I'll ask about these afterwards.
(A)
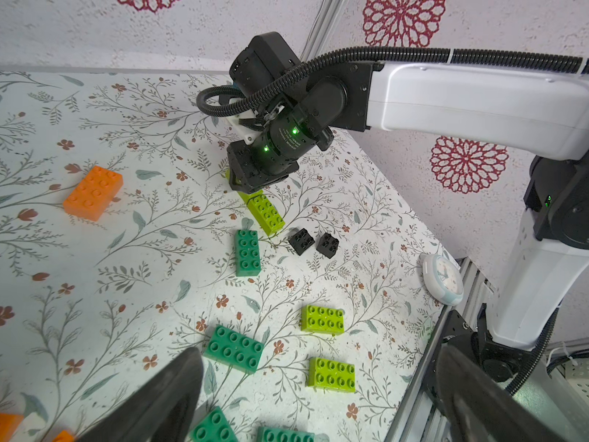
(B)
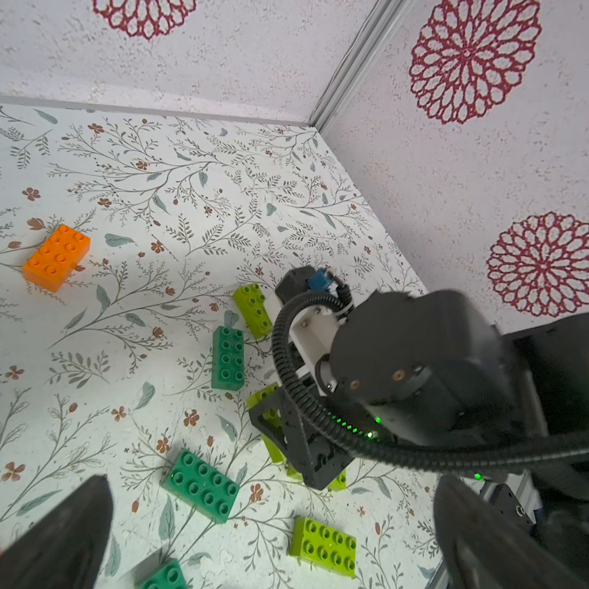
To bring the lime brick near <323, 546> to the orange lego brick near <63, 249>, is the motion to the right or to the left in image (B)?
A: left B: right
A
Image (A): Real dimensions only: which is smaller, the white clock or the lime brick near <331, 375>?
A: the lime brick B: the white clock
A
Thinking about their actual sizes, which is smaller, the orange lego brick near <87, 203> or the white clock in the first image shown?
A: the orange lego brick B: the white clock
A
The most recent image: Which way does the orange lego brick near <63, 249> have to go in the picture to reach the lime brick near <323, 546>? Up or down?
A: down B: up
A
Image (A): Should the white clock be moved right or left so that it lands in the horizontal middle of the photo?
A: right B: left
B
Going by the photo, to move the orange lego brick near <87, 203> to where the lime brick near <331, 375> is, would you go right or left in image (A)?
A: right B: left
A
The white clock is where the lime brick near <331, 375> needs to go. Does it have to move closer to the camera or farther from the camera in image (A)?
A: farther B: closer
A
